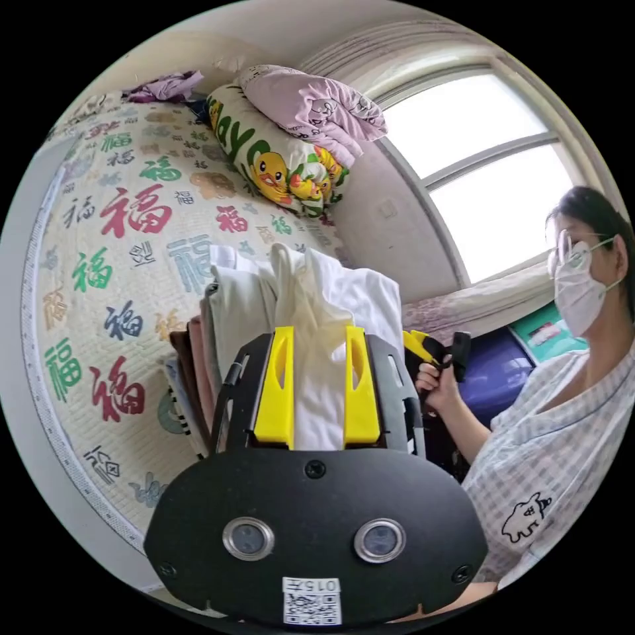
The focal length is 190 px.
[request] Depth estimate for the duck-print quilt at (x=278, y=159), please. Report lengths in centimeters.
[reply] 46.2
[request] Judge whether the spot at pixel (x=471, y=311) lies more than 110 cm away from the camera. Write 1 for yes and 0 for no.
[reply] 0
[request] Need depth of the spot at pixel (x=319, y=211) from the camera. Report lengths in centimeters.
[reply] 83.4
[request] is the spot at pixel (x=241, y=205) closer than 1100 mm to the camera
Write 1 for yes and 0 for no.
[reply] 1
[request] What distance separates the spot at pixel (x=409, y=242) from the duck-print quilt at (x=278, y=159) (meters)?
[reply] 0.741
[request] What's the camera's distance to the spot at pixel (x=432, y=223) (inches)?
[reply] 32.0
